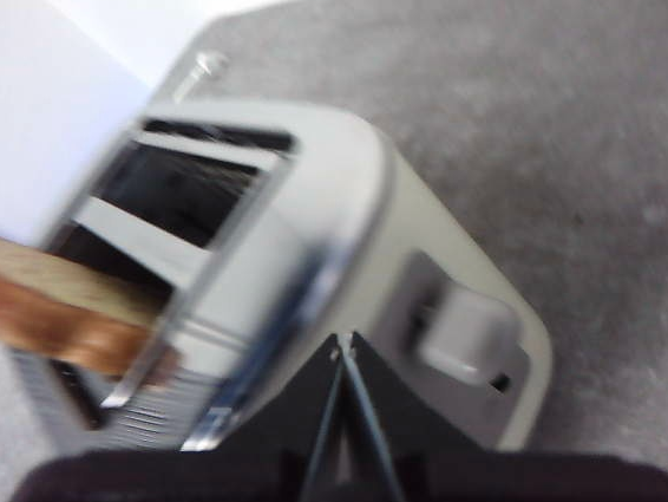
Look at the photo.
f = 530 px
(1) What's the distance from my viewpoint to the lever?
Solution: 163mm
